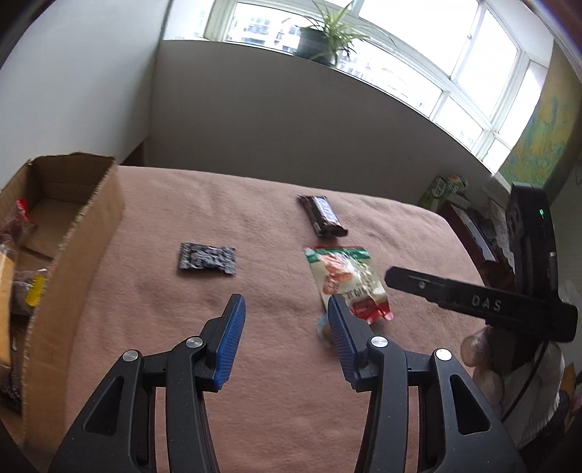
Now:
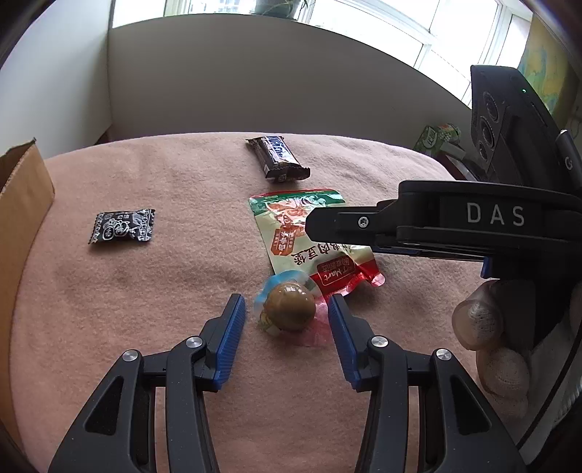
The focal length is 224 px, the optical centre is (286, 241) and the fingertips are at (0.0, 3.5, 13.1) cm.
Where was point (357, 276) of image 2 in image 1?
[376, 312]
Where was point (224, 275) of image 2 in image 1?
[292, 305]
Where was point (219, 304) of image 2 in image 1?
[288, 324]
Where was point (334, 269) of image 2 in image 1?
[362, 306]
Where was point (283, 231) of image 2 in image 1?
[331, 277]
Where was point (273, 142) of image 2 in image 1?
[322, 203]
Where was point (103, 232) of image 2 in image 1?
[192, 261]
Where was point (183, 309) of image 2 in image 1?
[262, 326]
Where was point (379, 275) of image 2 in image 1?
[390, 313]
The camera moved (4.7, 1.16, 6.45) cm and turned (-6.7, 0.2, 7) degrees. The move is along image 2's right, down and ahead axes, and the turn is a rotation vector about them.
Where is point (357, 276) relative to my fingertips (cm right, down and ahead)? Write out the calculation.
In image 1: (376, 312)
Lens distortion: too large to triangulate
Depth by eye ≈ 14.0 cm
Right of the camera ≈ 4.6 cm
Down from the camera ≈ 2.3 cm
Offset = (right, down, depth) - fingertips = (4.6, 2.3, 14.0) - (0.0, 3.5, 13.1) = (4.6, -1.2, 0.9) cm
If I closed now, would that point be between the fingertips? maybe
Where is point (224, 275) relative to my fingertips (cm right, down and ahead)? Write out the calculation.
In image 1: (292, 305)
Lens distortion: small
Without the rotation = (292, 305) rotated by (6.7, -0.2, -7) degrees = (297, 276)
Shift in x = 297 - 224 = 73 px
Pixels from centre = 297 - 286 = 11 px
Depth = (focal length * move right - pixels from centre * move ahead) / shift = (224 * 4.7 - 11 * 6.45) / 73 = (1052.8 - 70.95) / 73 = 981.85 / 73 = 13.5 cm
Right of the camera = (x - centre x) * depth / focal length = (224 - 286) * 13.5 / 224 = -3.7 cm
Down from the camera = (y - centre y) * depth / focal length = (275 - 241) * 13.5 / 224 = 2.0 cm
Offset = (right, down, depth) - fingertips = (-3.7, 2.0, 13.5) - (0.0, 3.5, 13.1) = (-3.7, -1.5, 0.4) cm
If I closed now, would that point be between the fingertips? maybe
